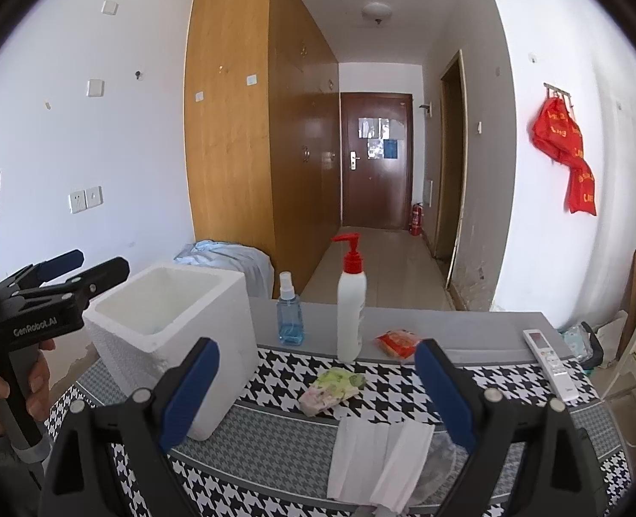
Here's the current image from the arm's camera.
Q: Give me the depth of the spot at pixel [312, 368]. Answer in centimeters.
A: 37.7 cm
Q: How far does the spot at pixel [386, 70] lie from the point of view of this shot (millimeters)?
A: 2932 mm
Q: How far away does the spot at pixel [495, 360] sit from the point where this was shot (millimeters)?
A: 348 mm
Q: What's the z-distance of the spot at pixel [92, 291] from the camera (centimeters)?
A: 11.6 cm
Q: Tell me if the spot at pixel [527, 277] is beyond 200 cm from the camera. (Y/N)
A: N
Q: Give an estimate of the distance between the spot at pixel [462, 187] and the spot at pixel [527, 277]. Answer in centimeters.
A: 92.8 cm
